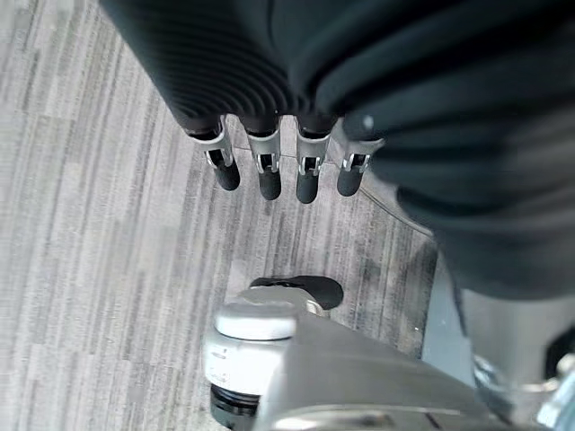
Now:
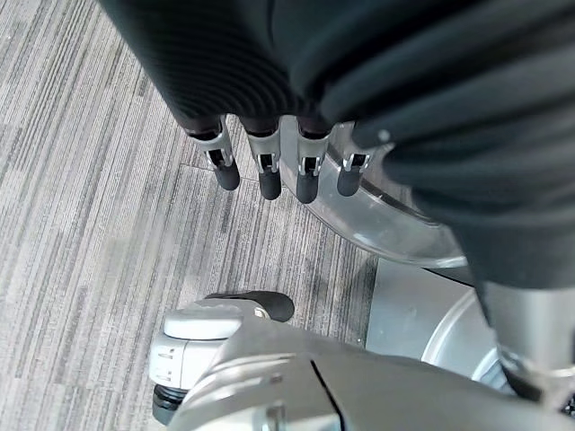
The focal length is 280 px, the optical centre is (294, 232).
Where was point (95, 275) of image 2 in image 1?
[151, 260]
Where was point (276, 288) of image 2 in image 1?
[323, 273]
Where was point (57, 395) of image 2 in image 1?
[126, 370]
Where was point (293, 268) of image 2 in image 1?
[341, 252]
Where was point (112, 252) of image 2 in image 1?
[164, 238]
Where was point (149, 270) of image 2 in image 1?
[198, 255]
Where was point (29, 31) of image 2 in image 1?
[71, 19]
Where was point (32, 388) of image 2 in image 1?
[105, 363]
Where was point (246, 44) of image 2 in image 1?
on the gripper
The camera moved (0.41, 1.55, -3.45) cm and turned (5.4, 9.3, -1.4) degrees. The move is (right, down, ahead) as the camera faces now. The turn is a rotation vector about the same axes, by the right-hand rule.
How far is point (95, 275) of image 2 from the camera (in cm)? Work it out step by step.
Match in image 1: (151, 260)
Lens distortion: small
Without the rotation = (151, 260) rotated by (-5.4, -9.3, 1.4) degrees = (84, 287)
Shift in y = 287 - 275 = 12 px
Pixels from centre = 287 - 232 = 55 px
Depth = (focal length × move down - pixels from centre × move ahead) / shift = (280 × 1.55 - 55 × (-3.45)) / 12 = (434 - (-189.75)) / 12 = 623.75 / 12 = 52.0 cm
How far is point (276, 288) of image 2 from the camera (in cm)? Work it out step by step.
Match in image 1: (323, 273)
Lens distortion: small
Without the rotation = (323, 273) rotated by (-5.4, -9.3, 1.4) degrees = (276, 300)
Shift in y = 300 - 288 = 12 px
Pixels from centre = 300 - 232 = 68 px
Depth = (focal length × move down - pixels from centre × move ahead) / shift = (280 × 1.55 - 68 × (-3.45)) / 12 = (434 - (-234.6)) / 12 = 668.6 / 12 = 55.7 cm
